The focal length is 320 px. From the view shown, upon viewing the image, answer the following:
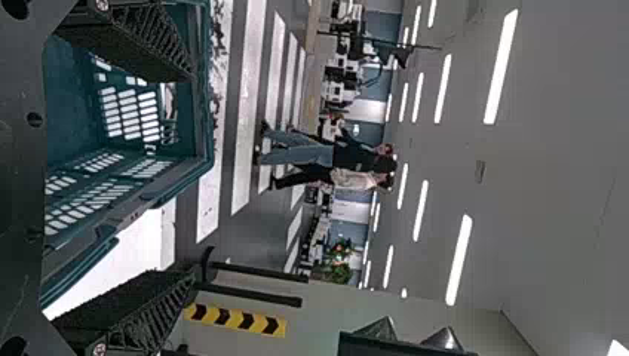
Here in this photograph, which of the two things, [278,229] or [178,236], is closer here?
[178,236]

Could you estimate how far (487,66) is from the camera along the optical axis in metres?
4.215

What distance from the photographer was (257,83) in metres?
3.486

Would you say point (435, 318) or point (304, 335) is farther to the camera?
point (435, 318)

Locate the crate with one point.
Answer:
(183, 175)

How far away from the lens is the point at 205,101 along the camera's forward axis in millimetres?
400

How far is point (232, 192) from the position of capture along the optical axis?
320.2 cm

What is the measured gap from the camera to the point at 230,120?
9.441ft

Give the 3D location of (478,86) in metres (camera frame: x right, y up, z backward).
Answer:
(2.261, 1.242, -4.418)

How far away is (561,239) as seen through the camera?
7.647 ft

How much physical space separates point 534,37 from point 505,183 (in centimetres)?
145.8

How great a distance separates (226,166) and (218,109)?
0.564m

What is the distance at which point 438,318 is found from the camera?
275.1 cm

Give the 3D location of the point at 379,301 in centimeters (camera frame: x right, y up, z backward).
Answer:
(58.5, -114.1, -291.6)

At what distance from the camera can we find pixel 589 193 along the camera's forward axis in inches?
83.87

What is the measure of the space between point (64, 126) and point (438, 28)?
26.367 ft

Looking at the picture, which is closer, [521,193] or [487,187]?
[521,193]

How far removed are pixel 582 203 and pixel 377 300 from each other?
1.742m
